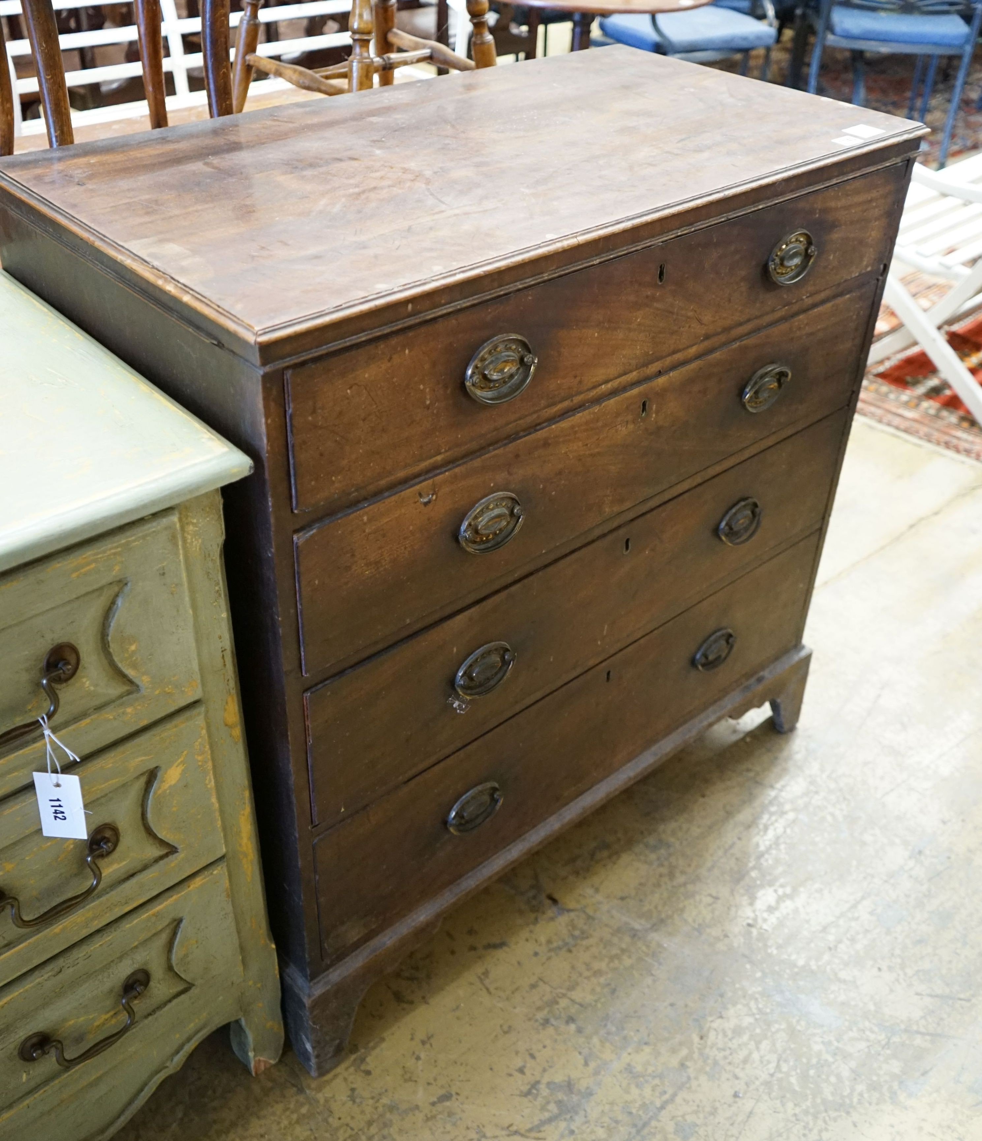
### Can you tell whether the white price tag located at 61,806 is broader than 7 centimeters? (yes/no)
no

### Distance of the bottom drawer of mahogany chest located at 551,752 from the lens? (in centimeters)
around 200.3 centimeters

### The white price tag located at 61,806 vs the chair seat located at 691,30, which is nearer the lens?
the white price tag

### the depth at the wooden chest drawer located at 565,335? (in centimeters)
around 164.5 centimeters

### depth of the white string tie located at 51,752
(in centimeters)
around 147.7 centimeters

